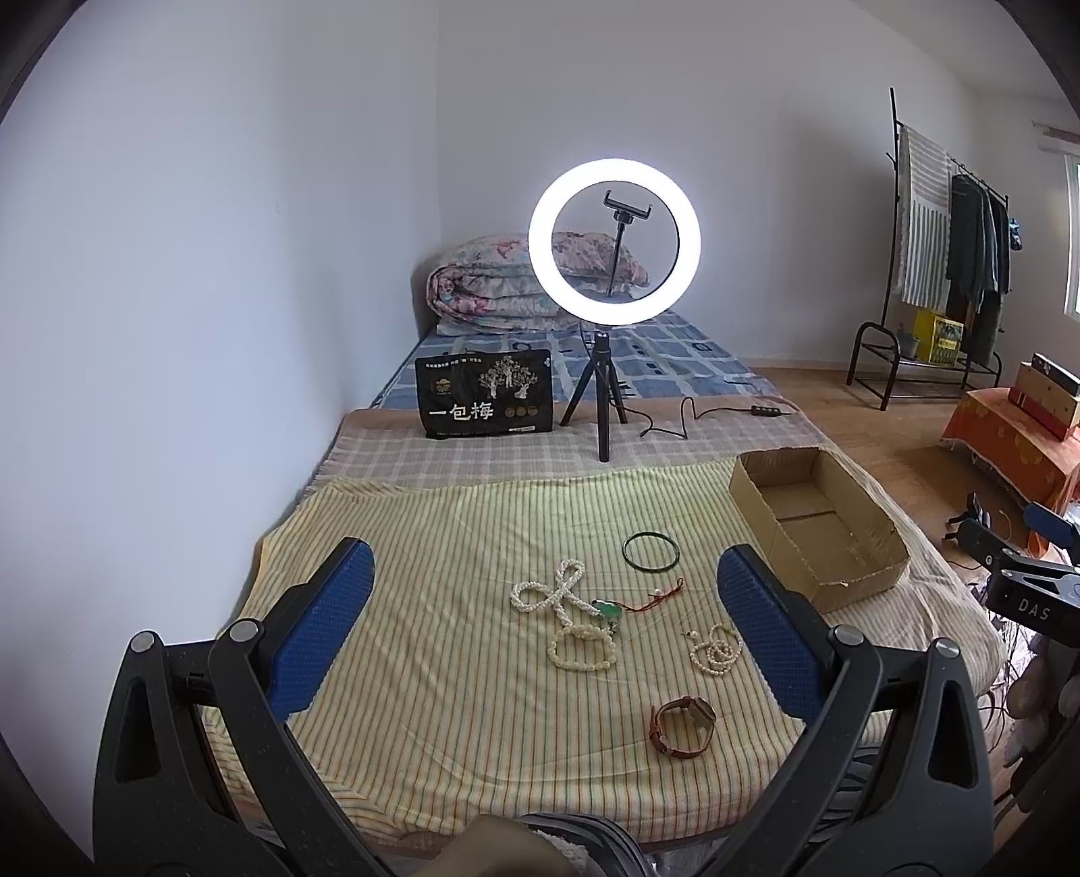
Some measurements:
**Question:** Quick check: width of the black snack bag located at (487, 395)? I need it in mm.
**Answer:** 146mm

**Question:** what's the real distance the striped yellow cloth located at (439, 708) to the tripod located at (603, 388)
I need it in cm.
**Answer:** 51.6cm

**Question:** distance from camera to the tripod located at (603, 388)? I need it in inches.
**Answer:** 26.1in

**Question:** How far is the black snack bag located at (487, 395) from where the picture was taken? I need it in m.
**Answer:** 0.708m

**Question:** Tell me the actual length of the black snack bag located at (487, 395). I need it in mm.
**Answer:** 235mm

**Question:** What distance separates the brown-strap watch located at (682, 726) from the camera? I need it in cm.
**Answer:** 27.7cm

